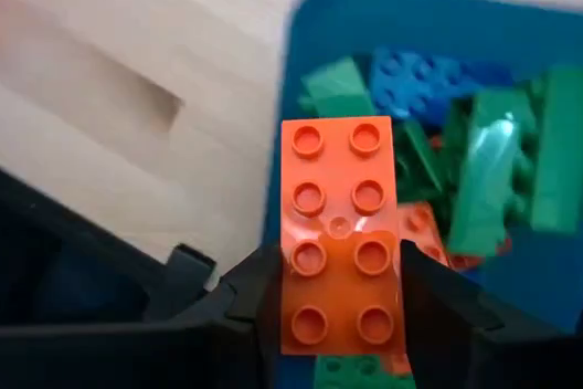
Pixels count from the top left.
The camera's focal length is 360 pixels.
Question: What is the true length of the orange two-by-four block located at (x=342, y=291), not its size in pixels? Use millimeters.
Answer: I'd put the orange two-by-four block located at (x=342, y=291) at 62 millimeters.

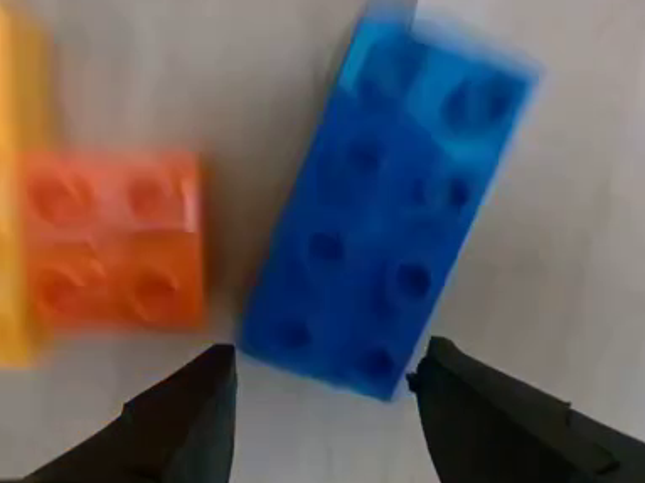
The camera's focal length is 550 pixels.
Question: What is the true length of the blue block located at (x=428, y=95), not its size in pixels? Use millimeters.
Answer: I'd put the blue block located at (x=428, y=95) at 63 millimeters.

